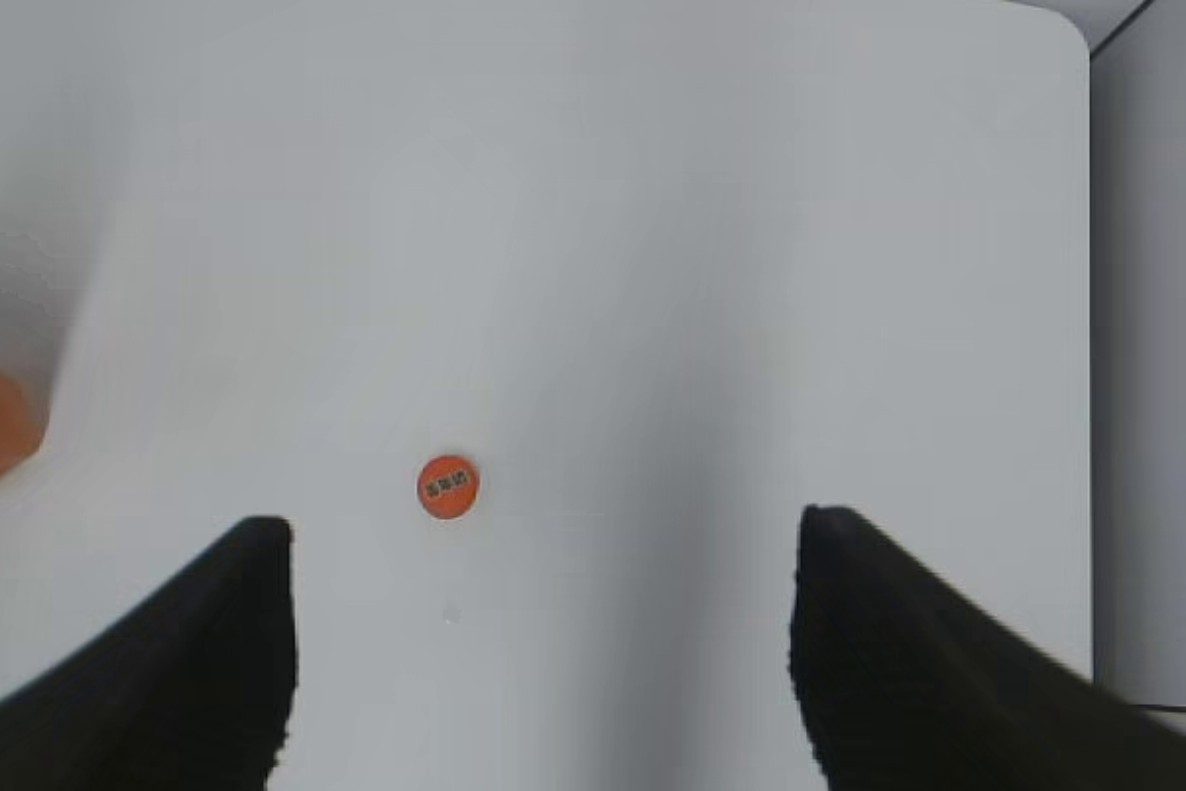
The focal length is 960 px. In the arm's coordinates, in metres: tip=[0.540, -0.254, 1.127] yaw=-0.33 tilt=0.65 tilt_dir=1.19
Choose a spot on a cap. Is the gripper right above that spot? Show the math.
Cap: at (447, 485)
Going straight down, the gripper lands at: (510, 599)
Error right in the picture ≈ -0.031 m
Error up in the picture ≈ 0.054 m
Picture right, in the arm's axes = (cos(yaw), sin(yaw)) = (cos(-0.33), sin(-0.33)) = (0.946, -0.324)
Picture up, in the arm's axes = (-sin(yaw), cos(yaw)) = (0.324, 0.946)
Move = error right × picture right + error up × picture up = -0.031 × (0.946, -0.324) + 0.054 × (0.324, 0.946) = (-0.012, 0.061) m
Target = tip + move = (0.540, -0.254) + (-0.012, 0.061) = (0.528, -0.193) m
Length of the move = √((-0.012)² + 0.061²) = 0.062 m
Lined up (within 0.02 m)? 0.062 ≥ 0.02, so no
